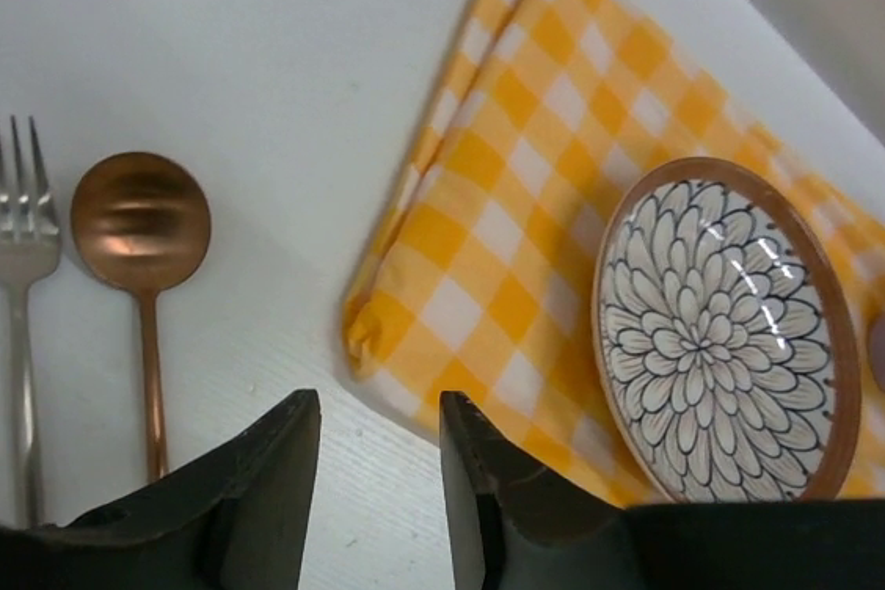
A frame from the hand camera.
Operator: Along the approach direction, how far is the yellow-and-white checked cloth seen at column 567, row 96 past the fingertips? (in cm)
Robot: 22.9 centimeters
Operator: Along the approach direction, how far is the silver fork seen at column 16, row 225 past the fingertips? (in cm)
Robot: 8.4 centimeters
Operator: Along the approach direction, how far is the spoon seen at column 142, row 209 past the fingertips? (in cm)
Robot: 8.9 centimeters
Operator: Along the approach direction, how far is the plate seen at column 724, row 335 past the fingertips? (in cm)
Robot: 14.3 centimeters
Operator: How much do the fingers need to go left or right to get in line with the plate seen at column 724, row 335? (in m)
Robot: Right by 0.189 meters
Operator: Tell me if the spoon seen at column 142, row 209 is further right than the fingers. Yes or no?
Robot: No
